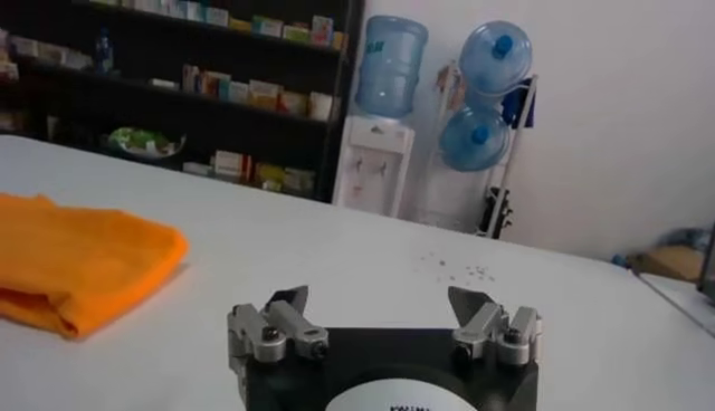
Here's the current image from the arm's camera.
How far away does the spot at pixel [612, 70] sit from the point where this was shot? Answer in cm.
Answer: 167.6 centimeters.
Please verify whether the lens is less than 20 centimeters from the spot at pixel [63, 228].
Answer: Nope.
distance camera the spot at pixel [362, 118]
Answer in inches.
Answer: 60.7 inches.
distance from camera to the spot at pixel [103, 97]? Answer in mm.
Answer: 1963 millimeters.
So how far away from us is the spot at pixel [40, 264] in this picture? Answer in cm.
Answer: 33.0 centimeters.
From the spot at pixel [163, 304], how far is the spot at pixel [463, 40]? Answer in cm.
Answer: 175.0 centimeters.
